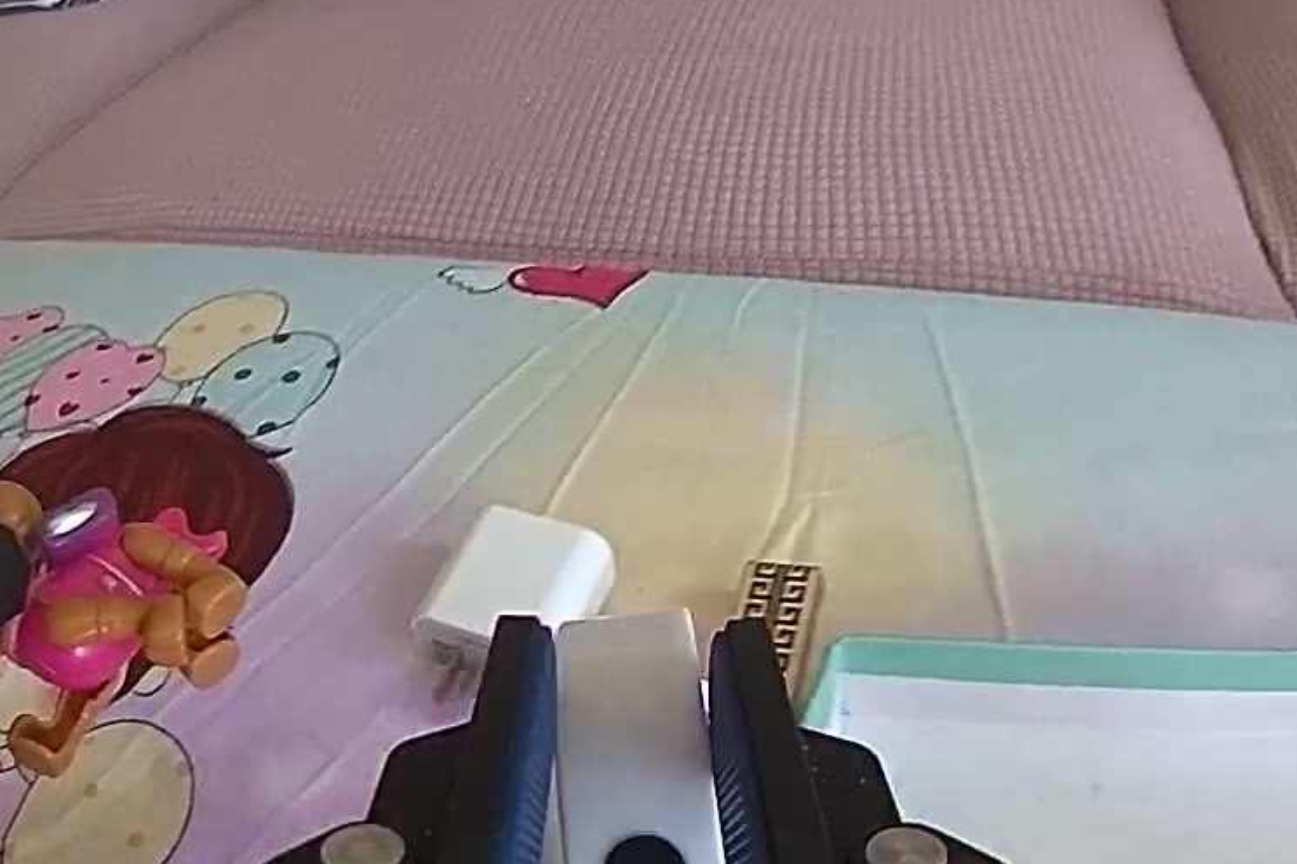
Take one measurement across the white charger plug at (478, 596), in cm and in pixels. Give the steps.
True size ≈ 5.6 cm
Edges: (413, 633), (592, 532)
Size in the image = √((592 - 413)² + (633 - 532)²) = 206 px
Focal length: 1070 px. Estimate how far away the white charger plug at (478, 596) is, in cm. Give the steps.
Distance = focal length · true size / size in the image = 1070 · 5.6 / 206 = 29.1 cm
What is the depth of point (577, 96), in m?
0.565
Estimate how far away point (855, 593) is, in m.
0.288
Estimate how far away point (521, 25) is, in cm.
65.6
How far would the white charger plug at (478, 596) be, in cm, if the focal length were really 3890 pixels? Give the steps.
Distance = focal length · true size / size in the image = 3890 · 5.6 / 206 = 105.7 cm
